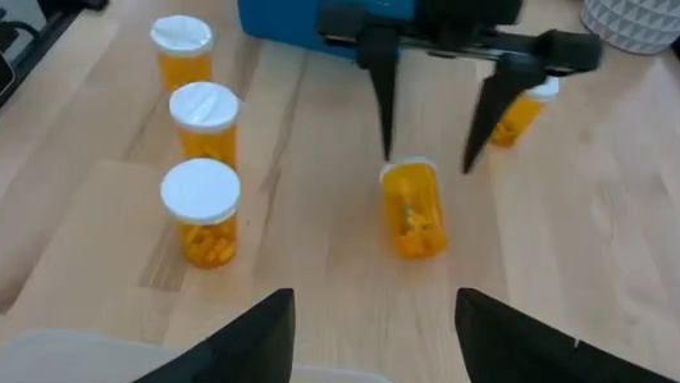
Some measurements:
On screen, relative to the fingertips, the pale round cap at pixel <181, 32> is higher.
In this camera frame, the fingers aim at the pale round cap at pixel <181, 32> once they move up.
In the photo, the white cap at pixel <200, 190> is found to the left of the gripper.
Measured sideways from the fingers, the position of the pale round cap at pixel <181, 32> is 0.128 m left.
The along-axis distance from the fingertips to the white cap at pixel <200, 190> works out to 0.138 m.
